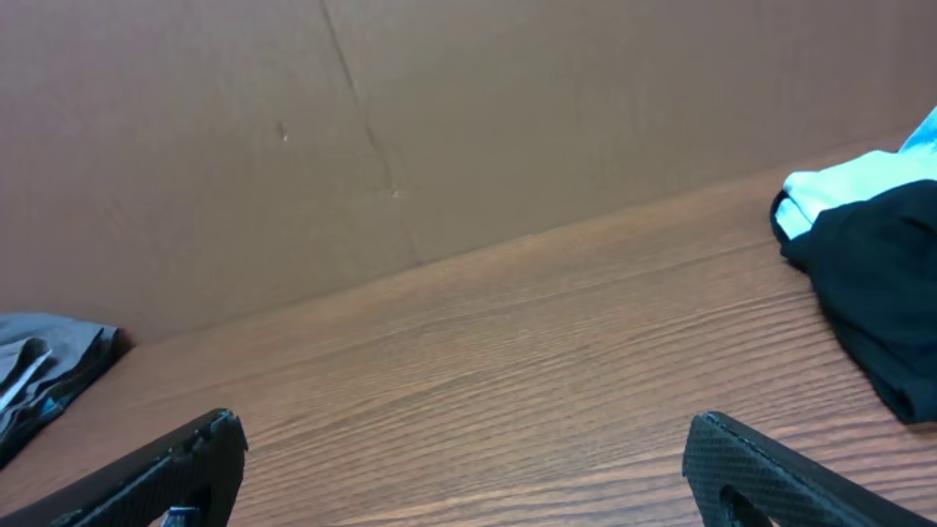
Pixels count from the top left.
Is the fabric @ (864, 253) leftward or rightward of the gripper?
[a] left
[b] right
[b]
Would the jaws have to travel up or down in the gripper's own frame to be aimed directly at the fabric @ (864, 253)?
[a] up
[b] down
[b]
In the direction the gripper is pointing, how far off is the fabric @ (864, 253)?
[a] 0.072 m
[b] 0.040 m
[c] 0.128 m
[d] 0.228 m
[d]
